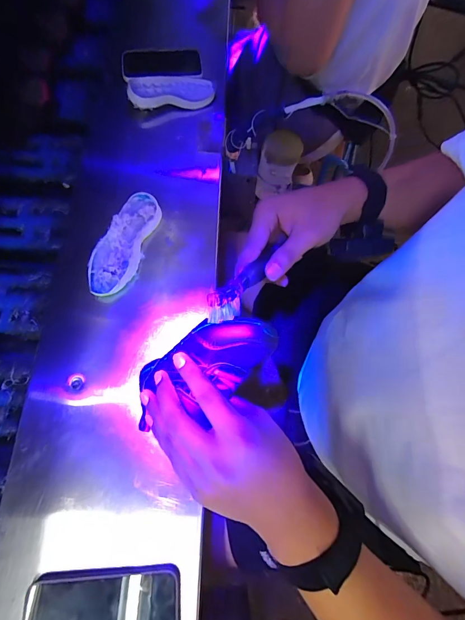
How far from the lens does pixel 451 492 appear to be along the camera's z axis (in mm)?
264

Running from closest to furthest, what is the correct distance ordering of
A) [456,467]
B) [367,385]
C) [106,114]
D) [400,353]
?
[456,467], [400,353], [367,385], [106,114]

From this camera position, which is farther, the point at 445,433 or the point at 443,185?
the point at 443,185

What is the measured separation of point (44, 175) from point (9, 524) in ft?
1.793

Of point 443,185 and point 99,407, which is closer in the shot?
point 443,185

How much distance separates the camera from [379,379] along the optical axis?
348mm

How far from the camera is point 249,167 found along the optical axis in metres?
0.655

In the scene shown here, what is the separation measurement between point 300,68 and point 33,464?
73.8 centimetres

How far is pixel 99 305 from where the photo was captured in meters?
0.552

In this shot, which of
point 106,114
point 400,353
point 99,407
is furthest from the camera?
point 106,114

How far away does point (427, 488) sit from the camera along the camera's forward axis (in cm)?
28.4

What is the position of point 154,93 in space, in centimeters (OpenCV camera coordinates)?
(-14.9, -41.3, 61.2)

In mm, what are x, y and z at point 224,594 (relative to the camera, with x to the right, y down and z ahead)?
(-13, 438, 565)

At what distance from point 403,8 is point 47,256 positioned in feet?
2.351

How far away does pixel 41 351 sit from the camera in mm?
504

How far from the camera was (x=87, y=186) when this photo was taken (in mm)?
634

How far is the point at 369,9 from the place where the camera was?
0.475m

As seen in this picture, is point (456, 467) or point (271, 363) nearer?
point (456, 467)

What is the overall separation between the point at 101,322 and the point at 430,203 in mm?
492

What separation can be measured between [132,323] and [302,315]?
296 mm

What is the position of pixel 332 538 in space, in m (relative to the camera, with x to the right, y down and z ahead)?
(0.076, 0.173, 0.276)

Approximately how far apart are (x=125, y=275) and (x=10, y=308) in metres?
0.197

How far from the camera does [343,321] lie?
44.0 cm
